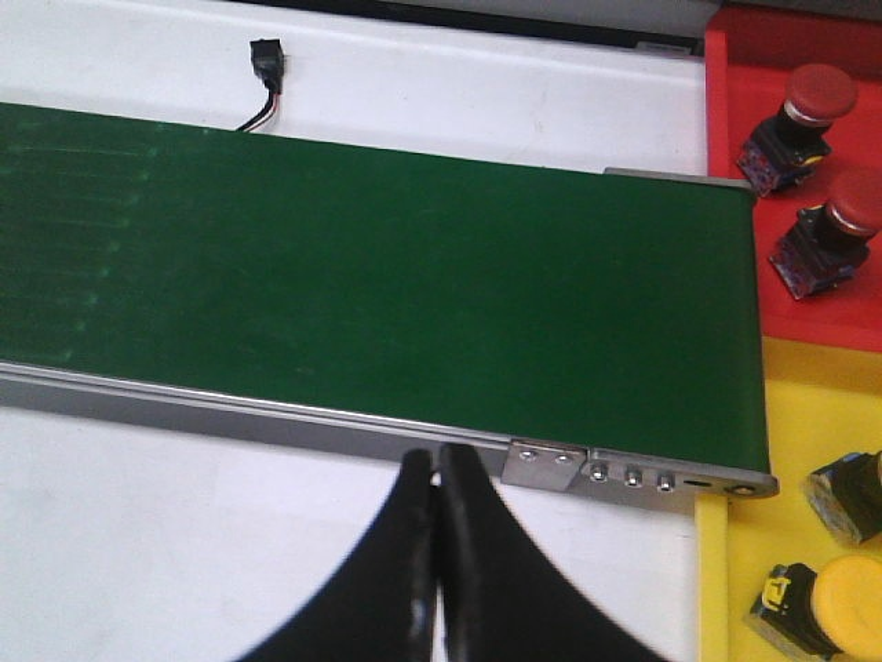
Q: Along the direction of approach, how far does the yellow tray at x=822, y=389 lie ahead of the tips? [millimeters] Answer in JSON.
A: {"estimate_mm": 238}
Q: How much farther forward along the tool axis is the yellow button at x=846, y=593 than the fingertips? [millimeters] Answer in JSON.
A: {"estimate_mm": 107}
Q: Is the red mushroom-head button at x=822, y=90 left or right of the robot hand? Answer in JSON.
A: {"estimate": "right"}
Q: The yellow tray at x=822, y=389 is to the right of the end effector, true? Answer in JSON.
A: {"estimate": true}
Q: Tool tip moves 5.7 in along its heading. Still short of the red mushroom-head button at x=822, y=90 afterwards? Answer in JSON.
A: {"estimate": true}
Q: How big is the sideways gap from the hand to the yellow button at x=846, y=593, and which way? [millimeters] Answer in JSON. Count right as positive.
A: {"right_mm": 151}
